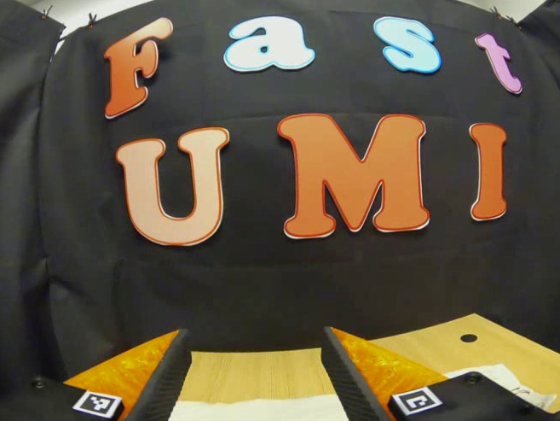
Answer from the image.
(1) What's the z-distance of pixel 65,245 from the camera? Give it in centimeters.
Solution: 60.3 centimeters.
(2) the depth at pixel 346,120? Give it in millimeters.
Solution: 606 millimeters.
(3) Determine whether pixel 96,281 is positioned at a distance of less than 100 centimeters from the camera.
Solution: Yes.
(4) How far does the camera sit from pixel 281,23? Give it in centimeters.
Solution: 60.5 centimeters.
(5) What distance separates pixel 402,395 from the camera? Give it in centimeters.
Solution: 6.7 centimeters.
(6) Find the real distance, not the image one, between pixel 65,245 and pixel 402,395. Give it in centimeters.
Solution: 85.3 centimeters.
